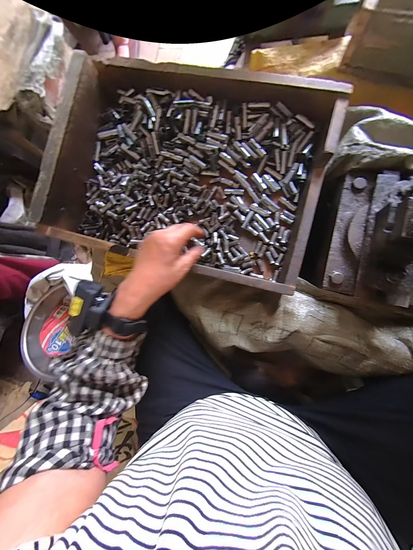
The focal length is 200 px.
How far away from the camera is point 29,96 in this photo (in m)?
0.574

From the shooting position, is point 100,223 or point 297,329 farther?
point 100,223

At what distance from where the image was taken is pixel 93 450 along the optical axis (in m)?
0.222

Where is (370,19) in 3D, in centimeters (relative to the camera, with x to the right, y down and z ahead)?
(26.8, -41.8, 31.9)

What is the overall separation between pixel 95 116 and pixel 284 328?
547 millimetres

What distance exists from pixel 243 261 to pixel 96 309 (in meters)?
0.256

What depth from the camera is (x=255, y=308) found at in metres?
0.383

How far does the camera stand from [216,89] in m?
0.341

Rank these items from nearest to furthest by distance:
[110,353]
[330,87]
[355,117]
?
1. [110,353]
2. [330,87]
3. [355,117]

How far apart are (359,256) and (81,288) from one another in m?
0.413

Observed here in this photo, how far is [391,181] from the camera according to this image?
307 mm

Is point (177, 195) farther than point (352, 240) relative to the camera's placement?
Yes

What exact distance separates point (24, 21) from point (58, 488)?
3.399 feet

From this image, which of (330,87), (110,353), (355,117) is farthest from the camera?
(355,117)

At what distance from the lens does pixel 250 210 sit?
15.01 inches

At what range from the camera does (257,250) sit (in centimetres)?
38.0

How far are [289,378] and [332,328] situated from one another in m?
0.462

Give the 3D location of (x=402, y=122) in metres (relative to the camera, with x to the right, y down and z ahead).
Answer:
(0.311, -0.242, 0.310)

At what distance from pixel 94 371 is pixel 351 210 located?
0.464 meters

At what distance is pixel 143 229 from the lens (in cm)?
38.0

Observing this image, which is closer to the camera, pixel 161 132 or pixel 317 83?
pixel 317 83

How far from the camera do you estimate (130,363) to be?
30.5cm

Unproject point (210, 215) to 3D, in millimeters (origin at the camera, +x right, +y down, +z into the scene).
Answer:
(8, -118, 389)
